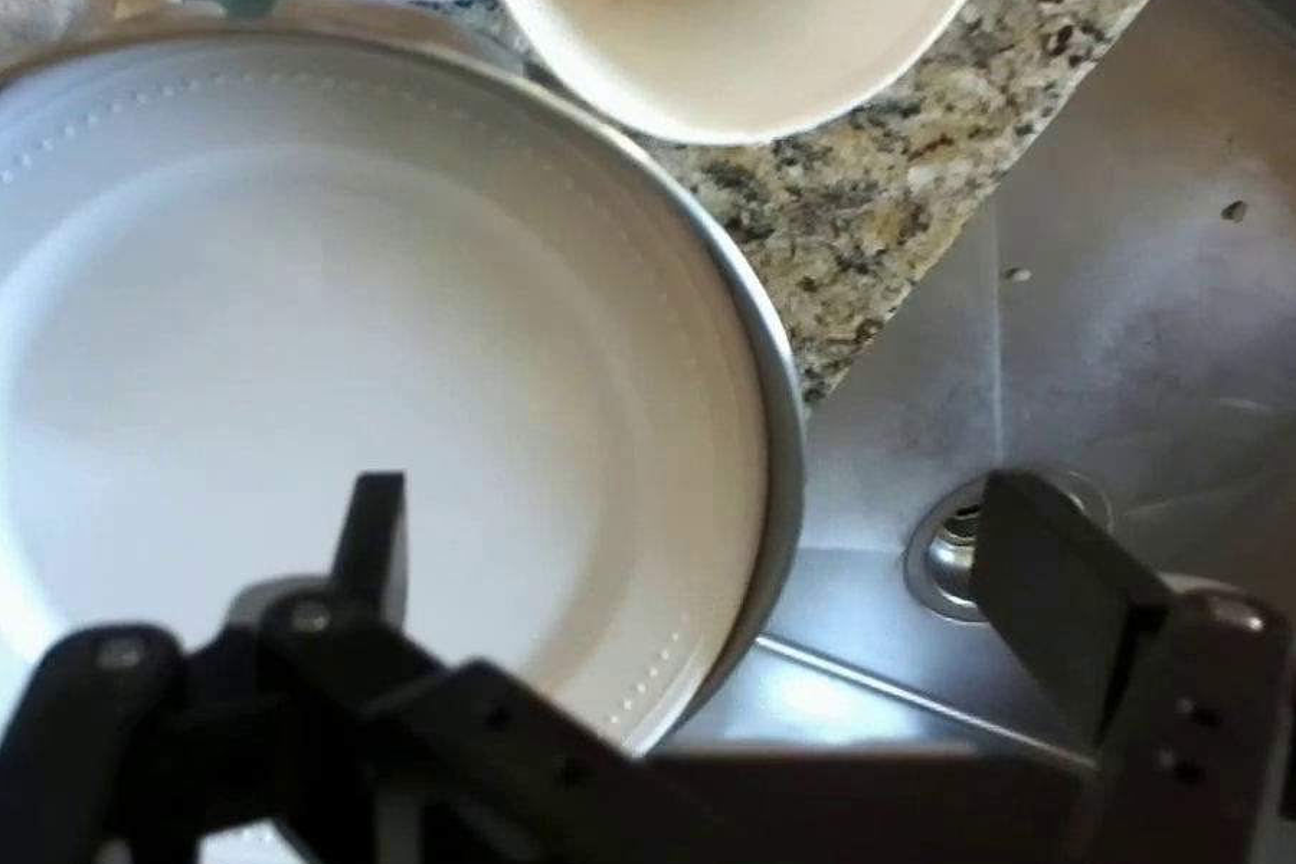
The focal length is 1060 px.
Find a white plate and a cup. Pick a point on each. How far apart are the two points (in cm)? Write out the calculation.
White plate: pixel (281, 346), depth ≈ 20.3 cm
Cup: pixel (785, 30), depth ≈ 20.4 cm
Difference across the image ≈ 11.4 cm
Depth difference = 20.4 - 20.3 = 0.1 cm
Straight-line distance = √(difference across the image² + depth difference²) = √(11.4² + 0.1²) = 11.4 cm
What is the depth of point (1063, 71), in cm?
28.8
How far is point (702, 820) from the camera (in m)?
0.076
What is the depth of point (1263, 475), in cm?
58.2
